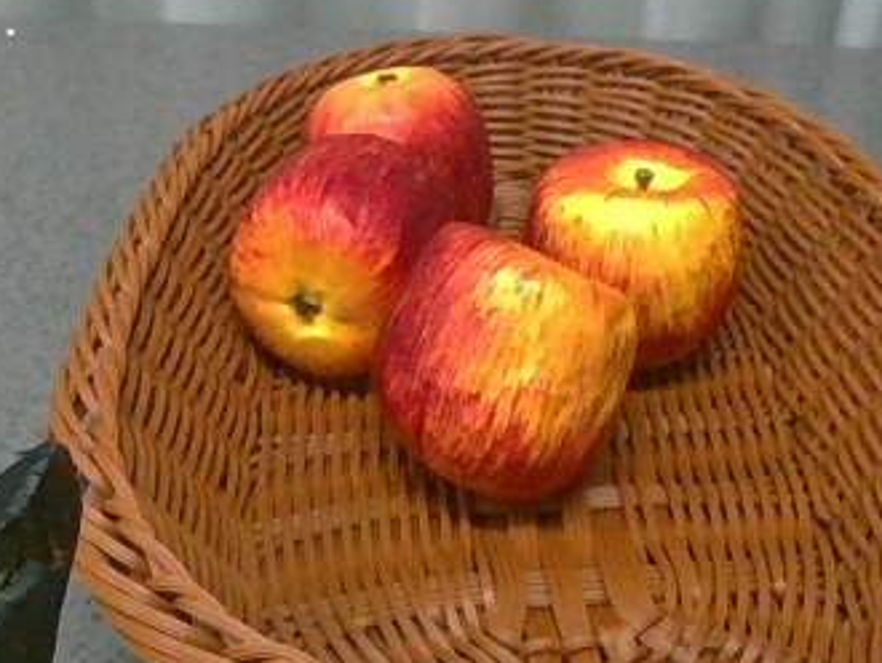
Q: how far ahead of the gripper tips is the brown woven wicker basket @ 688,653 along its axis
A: 88 mm
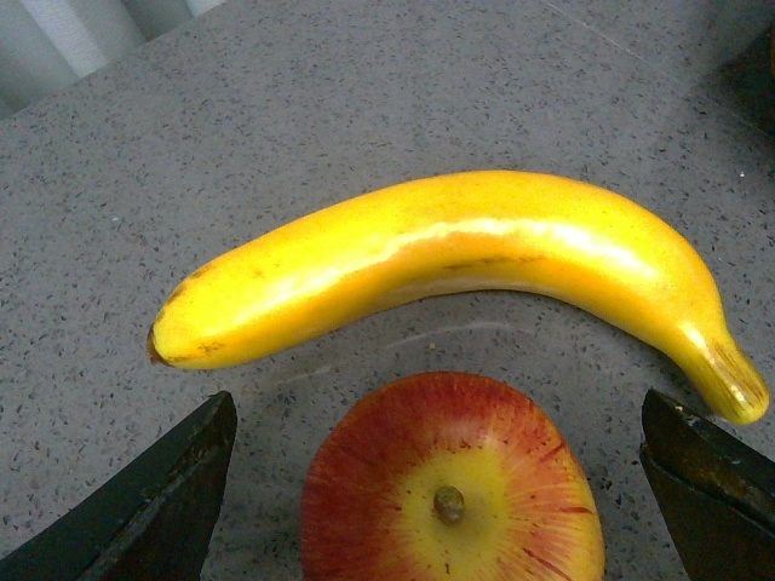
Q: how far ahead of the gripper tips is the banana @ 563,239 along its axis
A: 60 mm
